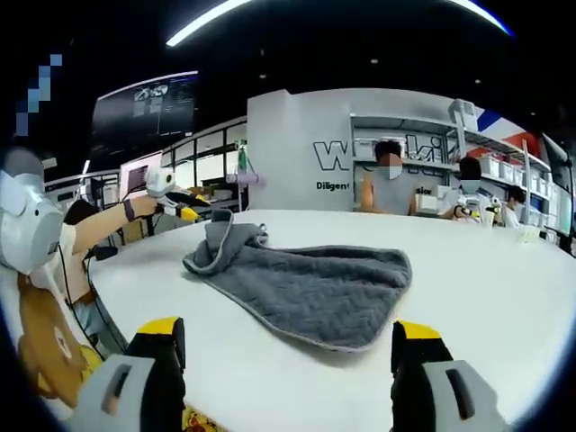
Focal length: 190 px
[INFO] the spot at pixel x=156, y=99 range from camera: 0.54 m
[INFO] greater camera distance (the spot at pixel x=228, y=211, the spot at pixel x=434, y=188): The spot at pixel x=434, y=188
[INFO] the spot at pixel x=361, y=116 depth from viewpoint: 1.90 m
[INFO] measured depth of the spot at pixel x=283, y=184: 2.88 m
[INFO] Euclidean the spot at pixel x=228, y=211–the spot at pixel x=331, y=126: 2.65 m
